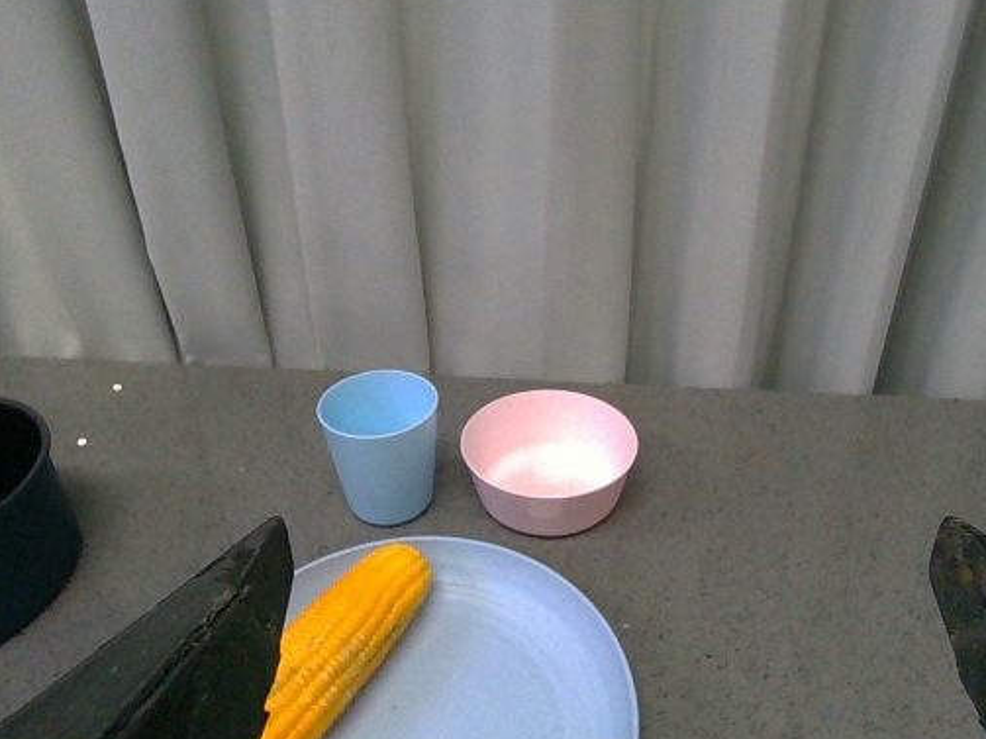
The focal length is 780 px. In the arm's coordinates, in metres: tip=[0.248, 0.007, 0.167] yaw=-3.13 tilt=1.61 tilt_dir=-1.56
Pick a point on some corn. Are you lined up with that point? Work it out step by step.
Corn: at (332, 647)
Where the gripper would land if lowered vertically: below the picture
Error right in the picture ≈ -0.113 m
Error up in the picture ≈ 0.194 m
Picture right, in the arm's axes = (cos(yaw), sin(yaw)) = (cos(-3.13), sin(-3.13)) = (-1.000, -0.012)
Picture up, in the arm's axes = (-sin(yaw), cos(yaw)) = (0.012, -1.000)
Move = error right · picture right + error up · picture up = -0.113 · (-1.000, -0.012) + 0.194 · (0.012, -1.000) = (0.115, -0.193) m
Target = tip + move = (0.248, 0.007) + (0.115, -0.193) = (0.363, -0.186) m
Length of the move = √(0.115² + (-0.193)²) = 0.225 m
Lined up (within 0.02 m)? 0.225 ≥ 0.02, so no
